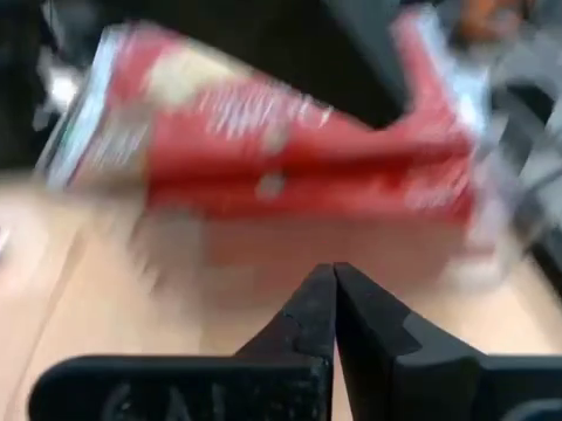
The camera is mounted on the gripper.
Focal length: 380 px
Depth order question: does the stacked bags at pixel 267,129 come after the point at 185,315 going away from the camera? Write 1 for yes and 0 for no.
0
